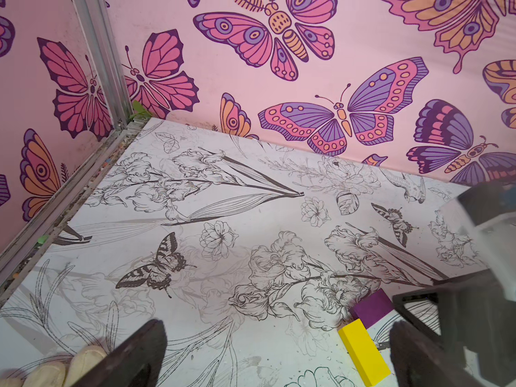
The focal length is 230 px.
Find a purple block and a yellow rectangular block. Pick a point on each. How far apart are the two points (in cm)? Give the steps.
Purple block: pixel (370, 309), depth ~ 31.2 cm
Yellow rectangular block: pixel (373, 369), depth ~ 26.6 cm
Gap in the image plane ~ 4.8 cm
Depth gap = 31.2 - 26.6 = 4.6 cm
Distance = sqrt(gap in the image plane**2 + depth gap**2) = sqrt(4.8**2 + 4.6**2) = 6.6 cm
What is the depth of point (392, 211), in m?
0.466
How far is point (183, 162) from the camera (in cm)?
43.4
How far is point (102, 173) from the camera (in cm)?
39.7
